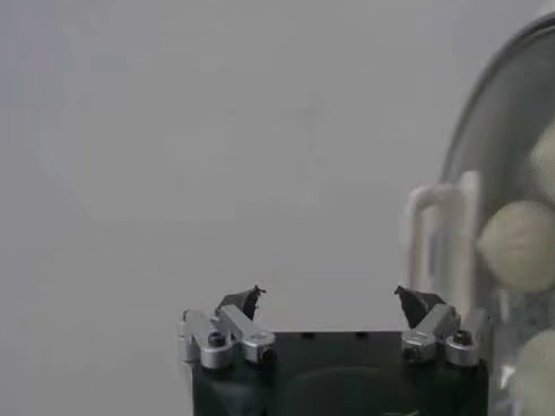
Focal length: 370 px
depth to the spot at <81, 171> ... 58.3cm
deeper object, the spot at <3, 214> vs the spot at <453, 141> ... the spot at <3, 214>
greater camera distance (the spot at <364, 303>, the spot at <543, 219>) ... the spot at <364, 303>
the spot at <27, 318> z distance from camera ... 60.6cm
